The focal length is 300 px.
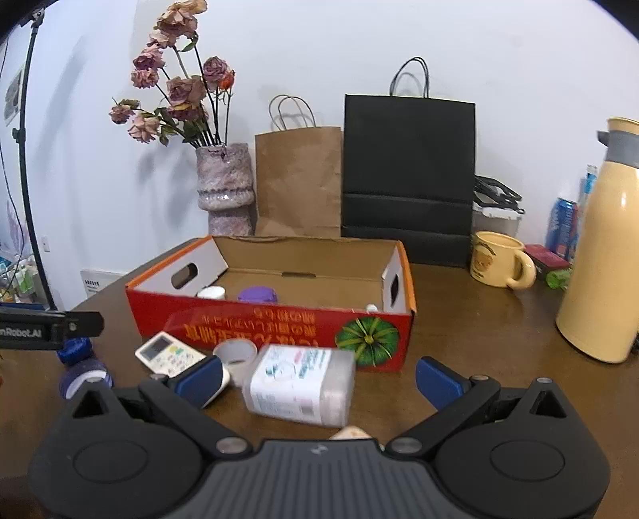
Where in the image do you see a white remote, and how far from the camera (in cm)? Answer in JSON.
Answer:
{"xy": [169, 353], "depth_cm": 27.8}

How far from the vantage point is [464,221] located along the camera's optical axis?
1.654ft

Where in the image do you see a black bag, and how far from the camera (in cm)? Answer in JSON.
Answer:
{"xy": [407, 179], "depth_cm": 50.6}

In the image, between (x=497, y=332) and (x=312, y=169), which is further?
(x=312, y=169)

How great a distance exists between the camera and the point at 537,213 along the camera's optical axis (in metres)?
0.551

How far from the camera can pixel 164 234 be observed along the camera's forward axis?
2.712ft

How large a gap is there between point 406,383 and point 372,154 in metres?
0.414

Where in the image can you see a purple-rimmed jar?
(84, 377)

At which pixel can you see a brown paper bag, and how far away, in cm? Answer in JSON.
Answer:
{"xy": [297, 179], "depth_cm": 60.1}

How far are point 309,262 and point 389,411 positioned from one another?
304mm

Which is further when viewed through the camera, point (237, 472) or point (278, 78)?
point (278, 78)

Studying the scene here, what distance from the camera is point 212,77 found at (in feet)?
1.377

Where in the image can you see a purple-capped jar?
(257, 295)

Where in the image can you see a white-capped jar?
[211, 293]

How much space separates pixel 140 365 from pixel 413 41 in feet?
2.528

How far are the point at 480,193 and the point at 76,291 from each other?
5.413ft

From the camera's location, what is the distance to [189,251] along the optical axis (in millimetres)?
434

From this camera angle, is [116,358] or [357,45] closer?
[116,358]

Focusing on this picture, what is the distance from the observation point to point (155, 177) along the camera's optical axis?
751mm

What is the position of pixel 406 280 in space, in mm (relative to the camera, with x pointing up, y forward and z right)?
(9, 314, 93)

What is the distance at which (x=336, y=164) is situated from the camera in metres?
0.575

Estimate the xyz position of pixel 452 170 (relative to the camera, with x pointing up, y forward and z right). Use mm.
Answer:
(216, 474, 241)

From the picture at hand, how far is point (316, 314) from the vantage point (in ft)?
0.864
